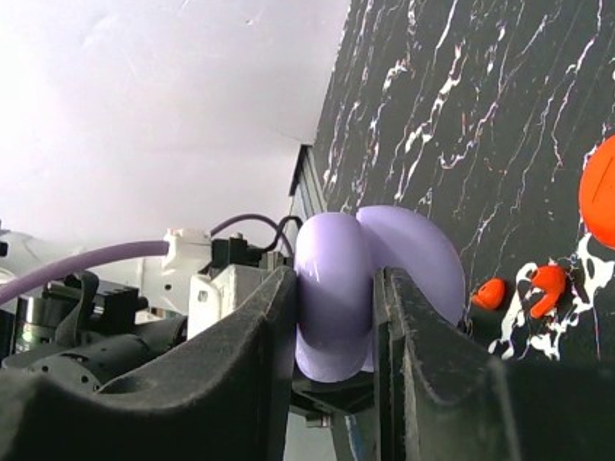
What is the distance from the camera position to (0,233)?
557 millimetres

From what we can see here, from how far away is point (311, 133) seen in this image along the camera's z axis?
2.919 feet

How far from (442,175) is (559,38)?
0.468ft

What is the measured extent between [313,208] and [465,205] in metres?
0.447

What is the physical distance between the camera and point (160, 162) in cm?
89.4

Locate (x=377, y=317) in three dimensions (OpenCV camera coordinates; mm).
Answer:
(16, 20, 128)

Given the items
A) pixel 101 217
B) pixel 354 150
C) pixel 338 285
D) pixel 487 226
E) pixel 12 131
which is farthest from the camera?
pixel 101 217

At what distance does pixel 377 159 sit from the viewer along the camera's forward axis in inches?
22.44

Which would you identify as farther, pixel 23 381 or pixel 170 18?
pixel 170 18

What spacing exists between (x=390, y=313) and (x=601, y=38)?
0.227 metres

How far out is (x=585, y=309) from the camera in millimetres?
252

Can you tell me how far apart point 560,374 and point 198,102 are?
85.2 centimetres

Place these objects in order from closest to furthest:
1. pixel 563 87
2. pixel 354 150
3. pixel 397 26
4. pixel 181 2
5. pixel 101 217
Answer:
pixel 563 87 → pixel 397 26 → pixel 354 150 → pixel 181 2 → pixel 101 217

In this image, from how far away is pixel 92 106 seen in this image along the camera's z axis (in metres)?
0.833

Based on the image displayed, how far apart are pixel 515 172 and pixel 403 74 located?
234mm

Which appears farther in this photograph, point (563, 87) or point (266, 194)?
point (266, 194)

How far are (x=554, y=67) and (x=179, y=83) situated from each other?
628 mm

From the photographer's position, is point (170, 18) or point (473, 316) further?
point (170, 18)

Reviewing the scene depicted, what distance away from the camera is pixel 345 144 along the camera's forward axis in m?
0.688

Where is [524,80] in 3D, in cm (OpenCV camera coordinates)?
(12.8, -8.8, 32.3)

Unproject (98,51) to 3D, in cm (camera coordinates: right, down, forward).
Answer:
(-27.9, -24.0, 78.9)

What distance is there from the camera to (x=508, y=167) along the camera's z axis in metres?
0.330

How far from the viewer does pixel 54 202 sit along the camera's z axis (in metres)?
0.913
